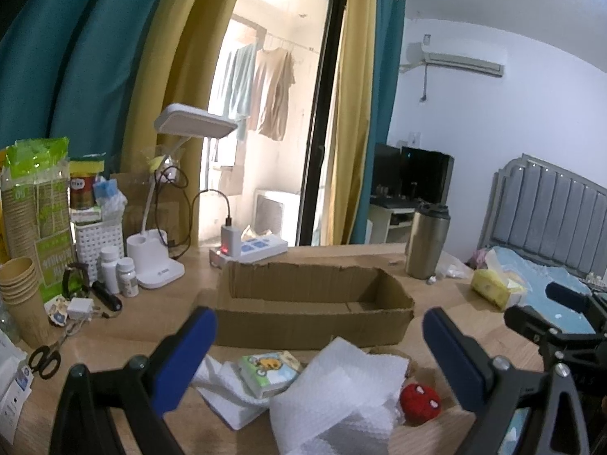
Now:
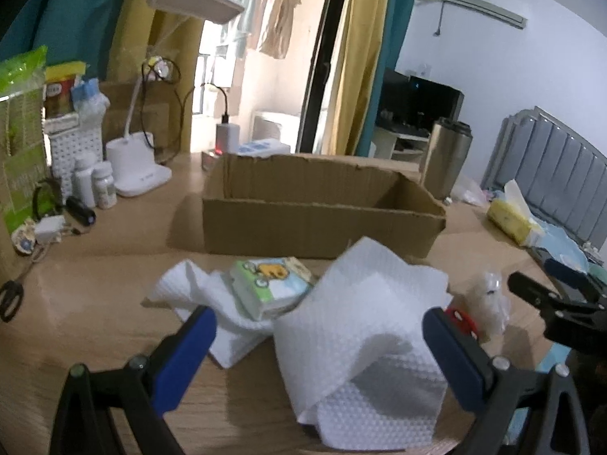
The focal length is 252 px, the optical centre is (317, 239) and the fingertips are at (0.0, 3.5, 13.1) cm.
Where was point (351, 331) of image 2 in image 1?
[318, 407]
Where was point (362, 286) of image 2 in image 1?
[328, 376]
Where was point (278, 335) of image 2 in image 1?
[272, 408]
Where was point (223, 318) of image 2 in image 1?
[233, 396]
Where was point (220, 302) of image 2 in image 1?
[231, 384]
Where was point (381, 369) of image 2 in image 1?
[343, 431]
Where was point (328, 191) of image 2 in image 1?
[316, 290]
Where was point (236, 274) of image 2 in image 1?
[242, 365]
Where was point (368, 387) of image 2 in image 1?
[335, 443]
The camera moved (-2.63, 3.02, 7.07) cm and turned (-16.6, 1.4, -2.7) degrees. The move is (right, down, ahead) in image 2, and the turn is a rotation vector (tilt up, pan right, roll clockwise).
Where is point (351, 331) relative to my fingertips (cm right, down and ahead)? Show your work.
Same point in image 1: (318, 407)
Lens distortion: too large to triangulate
Estimated depth ≈ 12.3 cm
Right of the camera ≈ 1.7 cm
Down from the camera ≈ 4.8 cm
Offset = (right, down, depth) − fingertips = (1.7, 4.8, 12.3) − (0.0, 3.5, 13.1) = (1.7, 1.3, -0.8) cm
If I closed now, would that point be between the fingertips? maybe
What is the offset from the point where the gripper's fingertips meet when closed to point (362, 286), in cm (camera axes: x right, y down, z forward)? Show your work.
Same point in image 1: (328, 376)
Lens distortion: large, but it mostly cancels out here
With the camera's turn undone = (328, 376) rotated by (16.6, -1.4, 2.7) degrees = (317, 292)
Parallax in x = 317 − 362 = -45 px
Pixels from centre = 317 − 317 = 0 px
Depth = (focal length × move right − pixels from centre × move ahead) / parallax = (252 × (-2.63) − 0 × 7.07) / (-45) = (-662.76 − 0) / (-45) = -662.76 / (-45) = 14.7 cm
Right of the camera = (x − centre x) × depth / focal length = (362 − 317) × 14.7 / 252 = 2.6 cm
Down from the camera = (y − centre y) × depth / focal length = (286 − 239) × 14.7 / 252 = 2.7 cm
Offset = (right, down, depth) − fingertips = (2.6, 2.7, 14.7) − (0.0, 3.5, 13.1) = (2.6, -0.8, 1.6) cm
If I closed now, would that point be between the fingertips? no
